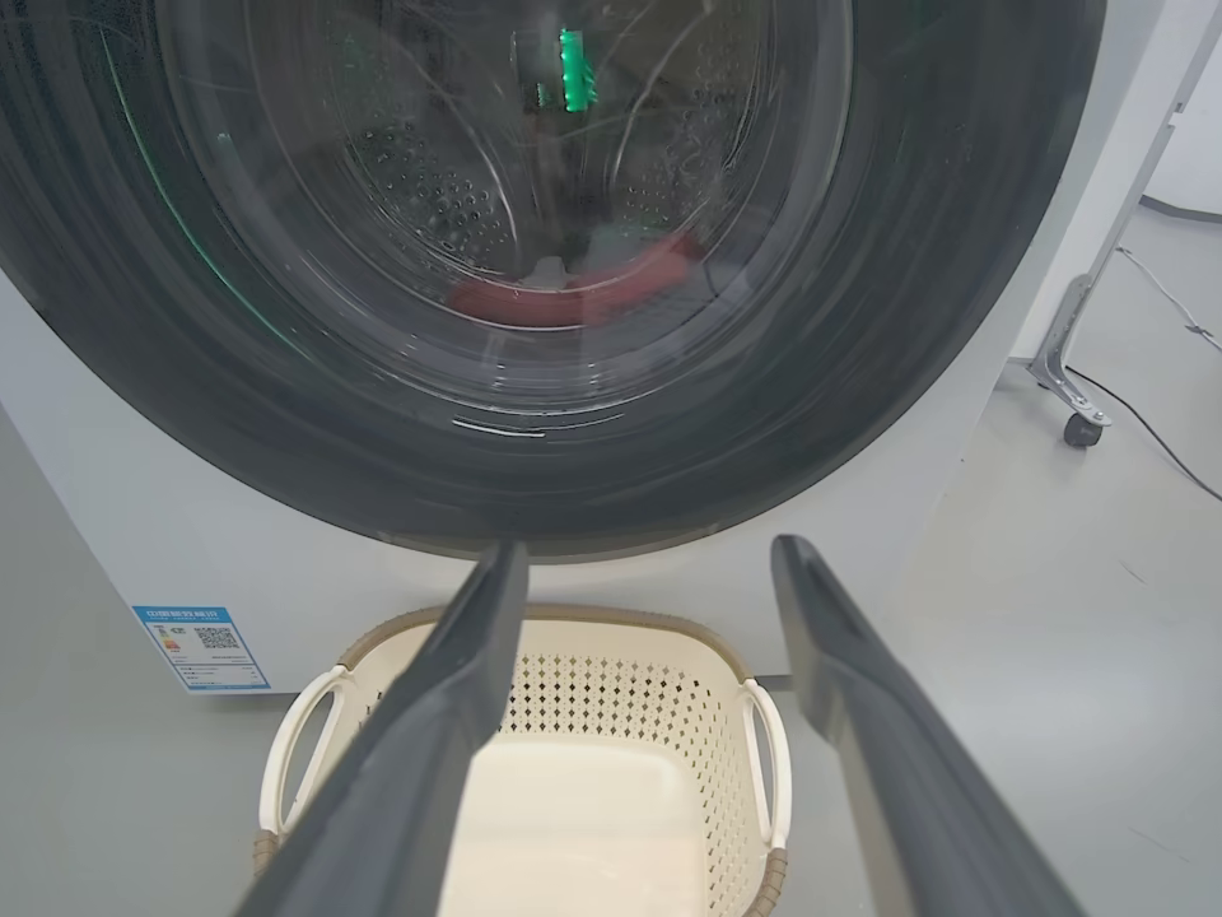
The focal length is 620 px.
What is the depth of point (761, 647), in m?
0.53
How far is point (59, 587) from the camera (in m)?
0.47
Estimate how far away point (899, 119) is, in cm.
28.0
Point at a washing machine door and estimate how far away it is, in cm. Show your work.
Location: (943, 254)
Opposite edges: (12, 281), (1008, 281)
Span in pixels = 1008 - 12 = 996 px
Real span ≈ 42.6 cm
Depth = focal length · real span / span in pixels = 620 · 42.6 / 996 = 26.5 cm
